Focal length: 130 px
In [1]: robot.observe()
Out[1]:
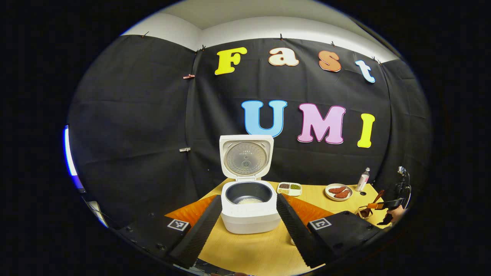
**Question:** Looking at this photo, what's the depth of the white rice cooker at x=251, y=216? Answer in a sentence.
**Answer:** From the lens, the white rice cooker at x=251, y=216 is about 30.2 centimetres away.

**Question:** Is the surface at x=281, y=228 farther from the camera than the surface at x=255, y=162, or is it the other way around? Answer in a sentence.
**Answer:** When the surface at x=281, y=228 and the surface at x=255, y=162 are compared by camera distance, the farther is the surface at x=255, y=162.

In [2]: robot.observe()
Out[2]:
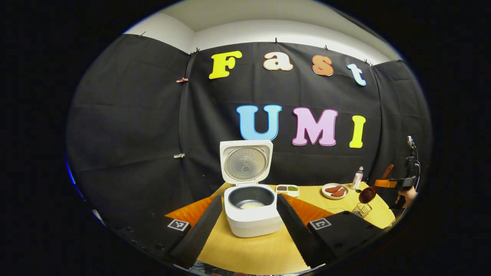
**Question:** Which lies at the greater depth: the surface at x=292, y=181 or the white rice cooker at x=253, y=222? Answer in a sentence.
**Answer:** Out of the surface at x=292, y=181 and the white rice cooker at x=253, y=222, the one further from the camera is the surface at x=292, y=181.

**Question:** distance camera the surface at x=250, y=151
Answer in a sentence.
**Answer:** From the lens, the surface at x=250, y=151 is about 53.7 centimetres away.

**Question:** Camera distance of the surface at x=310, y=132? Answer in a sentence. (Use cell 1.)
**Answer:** The depth of the surface at x=310, y=132 is 78.4 centimetres.

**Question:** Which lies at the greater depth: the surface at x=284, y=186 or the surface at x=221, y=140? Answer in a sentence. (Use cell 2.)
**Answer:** Between the surface at x=221, y=140 and the surface at x=284, y=186, the one that lies farther from the camera is the surface at x=221, y=140.

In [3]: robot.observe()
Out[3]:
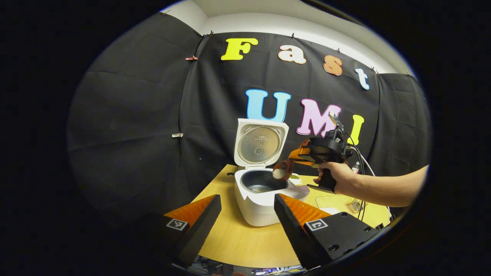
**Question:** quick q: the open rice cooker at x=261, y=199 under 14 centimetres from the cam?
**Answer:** No

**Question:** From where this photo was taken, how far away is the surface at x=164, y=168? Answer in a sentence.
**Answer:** In this image, the depth of the surface at x=164, y=168 is roughly 75.6 centimetres.

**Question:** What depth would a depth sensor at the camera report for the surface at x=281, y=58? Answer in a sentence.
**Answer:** Looking through the camera, the surface at x=281, y=58 is about 73.5 centimetres away.

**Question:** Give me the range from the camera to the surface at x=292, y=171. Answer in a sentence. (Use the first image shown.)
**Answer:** Measured from the camera, the surface at x=292, y=171 is 86.9 centimetres away.

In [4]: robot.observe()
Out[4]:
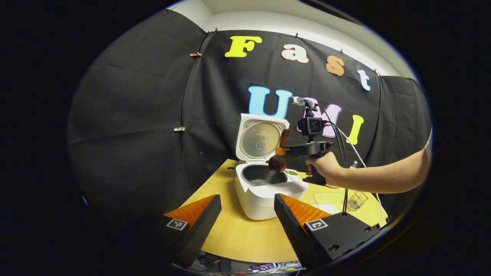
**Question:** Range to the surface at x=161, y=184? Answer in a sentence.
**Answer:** Looking through the camera, the surface at x=161, y=184 is about 73.8 centimetres away.

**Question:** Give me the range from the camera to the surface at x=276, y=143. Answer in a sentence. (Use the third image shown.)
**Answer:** The depth at the surface at x=276, y=143 is 56.5 centimetres.

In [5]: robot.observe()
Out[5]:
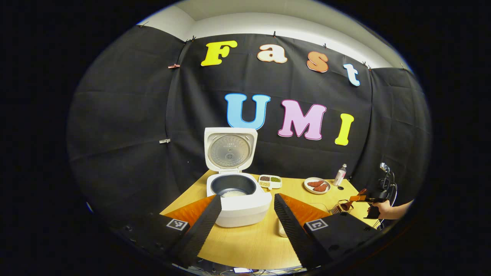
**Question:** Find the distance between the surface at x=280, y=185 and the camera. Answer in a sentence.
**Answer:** The depth of the surface at x=280, y=185 is 74.9 centimetres.

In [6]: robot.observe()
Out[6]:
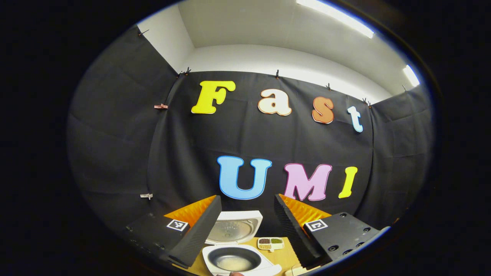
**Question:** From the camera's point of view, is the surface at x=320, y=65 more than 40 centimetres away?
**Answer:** Yes

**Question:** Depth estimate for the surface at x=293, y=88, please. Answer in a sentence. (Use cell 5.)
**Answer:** From the lens, the surface at x=293, y=88 is about 79.0 centimetres away.

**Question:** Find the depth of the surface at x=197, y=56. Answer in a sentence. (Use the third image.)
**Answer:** In camera coordinates, the surface at x=197, y=56 has a depth of 77.5 centimetres.

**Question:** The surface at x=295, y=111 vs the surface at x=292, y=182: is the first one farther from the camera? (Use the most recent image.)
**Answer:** Yes

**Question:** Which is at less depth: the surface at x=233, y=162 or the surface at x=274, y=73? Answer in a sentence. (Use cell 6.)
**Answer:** From the camera's viewpoint, the closer of the surface at x=233, y=162 and the surface at x=274, y=73 is the surface at x=233, y=162.

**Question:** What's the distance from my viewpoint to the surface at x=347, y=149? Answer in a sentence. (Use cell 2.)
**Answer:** Relative to the camera, the surface at x=347, y=149 sits at a depth of 75.9 centimetres.

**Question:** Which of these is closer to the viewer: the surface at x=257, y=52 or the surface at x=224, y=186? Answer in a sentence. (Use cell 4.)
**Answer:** Out of the surface at x=257, y=52 and the surface at x=224, y=186, closest to the camera is the surface at x=224, y=186.

